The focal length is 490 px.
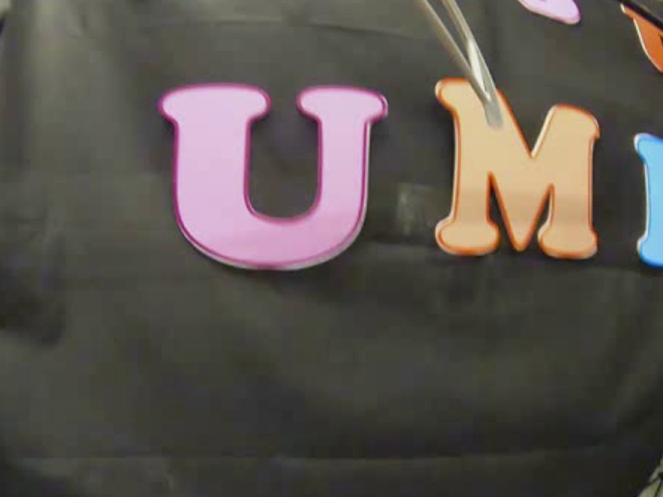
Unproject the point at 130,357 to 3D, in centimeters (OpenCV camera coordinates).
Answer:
(-26.0, 15.6, 56.6)

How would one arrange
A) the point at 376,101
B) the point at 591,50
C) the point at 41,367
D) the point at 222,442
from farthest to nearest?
the point at 591,50 > the point at 376,101 > the point at 222,442 > the point at 41,367

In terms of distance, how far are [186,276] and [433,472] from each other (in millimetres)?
493

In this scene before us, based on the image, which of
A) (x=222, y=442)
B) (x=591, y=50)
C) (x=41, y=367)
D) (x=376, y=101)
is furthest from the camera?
(x=591, y=50)

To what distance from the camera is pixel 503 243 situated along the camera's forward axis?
68.8 cm

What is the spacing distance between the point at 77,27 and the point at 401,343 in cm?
71.8

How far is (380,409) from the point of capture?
0.635 meters

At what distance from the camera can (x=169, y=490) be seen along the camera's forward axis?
547 millimetres

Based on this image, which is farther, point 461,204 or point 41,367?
point 461,204

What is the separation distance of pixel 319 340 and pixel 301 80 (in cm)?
41.4

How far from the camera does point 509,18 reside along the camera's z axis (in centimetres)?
72.2

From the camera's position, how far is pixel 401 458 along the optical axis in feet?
2.085

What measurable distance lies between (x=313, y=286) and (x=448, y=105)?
1.178 ft

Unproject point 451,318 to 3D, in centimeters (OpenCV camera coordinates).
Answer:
(17.6, 10.8, 67.3)

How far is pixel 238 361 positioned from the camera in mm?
602

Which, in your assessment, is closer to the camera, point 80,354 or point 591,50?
point 80,354

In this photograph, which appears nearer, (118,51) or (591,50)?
(118,51)

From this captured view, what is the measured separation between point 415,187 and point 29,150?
0.535m

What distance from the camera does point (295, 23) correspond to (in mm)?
643

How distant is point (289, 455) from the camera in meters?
0.599

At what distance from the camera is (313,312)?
0.632 metres

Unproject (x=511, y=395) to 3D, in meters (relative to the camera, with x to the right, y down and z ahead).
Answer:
(0.290, 0.246, 0.681)

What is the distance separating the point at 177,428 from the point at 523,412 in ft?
1.739
